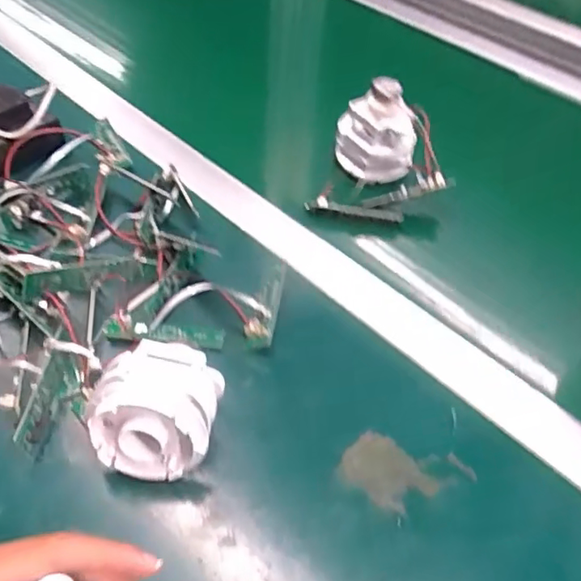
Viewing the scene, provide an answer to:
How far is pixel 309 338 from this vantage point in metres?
0.420

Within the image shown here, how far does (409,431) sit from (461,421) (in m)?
0.036

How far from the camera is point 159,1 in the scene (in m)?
1.225

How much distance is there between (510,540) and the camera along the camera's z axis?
0.333 metres

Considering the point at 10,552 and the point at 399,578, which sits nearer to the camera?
the point at 10,552

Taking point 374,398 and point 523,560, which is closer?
point 523,560

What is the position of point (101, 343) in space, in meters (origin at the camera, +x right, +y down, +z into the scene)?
(-0.136, 0.038, 0.417)

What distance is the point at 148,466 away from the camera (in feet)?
1.108

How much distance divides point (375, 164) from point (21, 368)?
1.088 feet

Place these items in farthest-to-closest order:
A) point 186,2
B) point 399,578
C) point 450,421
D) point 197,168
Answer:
point 186,2, point 197,168, point 450,421, point 399,578

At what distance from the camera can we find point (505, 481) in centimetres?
35.6

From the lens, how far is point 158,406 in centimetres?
31.0

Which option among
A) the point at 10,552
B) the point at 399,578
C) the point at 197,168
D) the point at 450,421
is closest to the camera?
the point at 10,552

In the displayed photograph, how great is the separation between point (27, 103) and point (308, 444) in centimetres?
40.0

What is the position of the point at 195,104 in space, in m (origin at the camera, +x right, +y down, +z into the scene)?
(-0.261, -0.510, 1.594)

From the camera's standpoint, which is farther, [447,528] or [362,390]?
[362,390]

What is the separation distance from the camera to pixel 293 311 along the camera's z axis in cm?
43.4

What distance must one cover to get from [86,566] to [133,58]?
4.718 feet

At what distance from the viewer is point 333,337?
0.418 meters

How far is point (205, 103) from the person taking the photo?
5.157ft

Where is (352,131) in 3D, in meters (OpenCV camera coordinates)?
(0.058, -0.149, 0.543)

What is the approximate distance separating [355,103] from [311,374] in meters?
0.258

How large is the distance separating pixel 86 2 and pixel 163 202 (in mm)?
1110
